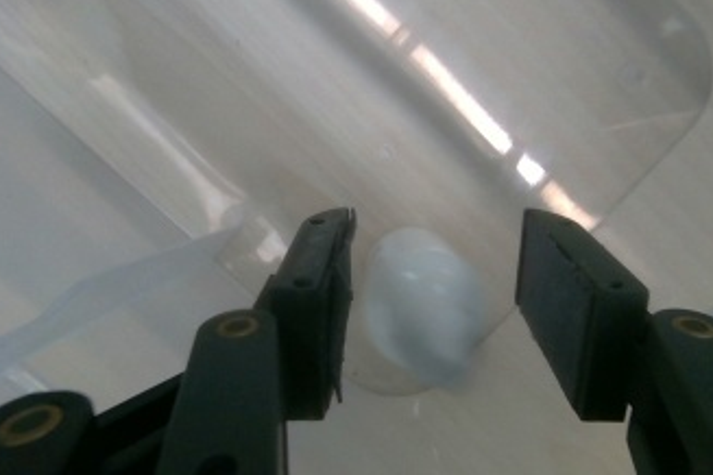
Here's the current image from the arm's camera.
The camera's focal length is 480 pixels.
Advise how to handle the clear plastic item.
Grip it gently to avoid bending it.
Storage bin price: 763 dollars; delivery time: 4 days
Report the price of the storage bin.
763 dollars
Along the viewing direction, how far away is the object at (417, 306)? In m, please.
The camera is 0.170 meters from the object at (417, 306).
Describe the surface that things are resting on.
A pale, light-grey surface with a faint wood-like grain.
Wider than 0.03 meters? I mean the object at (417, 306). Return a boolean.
true
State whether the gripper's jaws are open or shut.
Open
